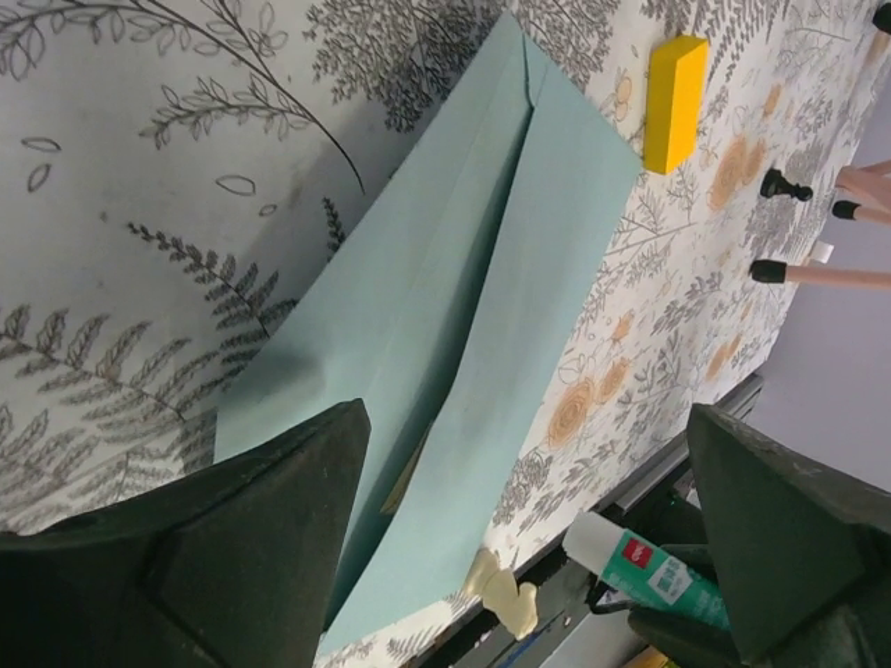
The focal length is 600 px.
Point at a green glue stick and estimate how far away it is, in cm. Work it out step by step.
Position in the image: (649, 576)
Edge pixels: (634, 600), (665, 551)
Size in pixels = √((665 - 634)² + (600 - 551)²) = 58 px
Physical size ≈ 1.9 cm
Distance = focal length · physical size / size in pixels = 600 · 1.9 / 58 = 19.7 cm
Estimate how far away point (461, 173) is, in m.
0.18
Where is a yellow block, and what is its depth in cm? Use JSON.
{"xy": [678, 56], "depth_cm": 22.8}
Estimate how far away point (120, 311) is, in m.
0.12
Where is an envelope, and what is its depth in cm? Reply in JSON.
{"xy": [428, 326], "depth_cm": 19.4}
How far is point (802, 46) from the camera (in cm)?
36.5
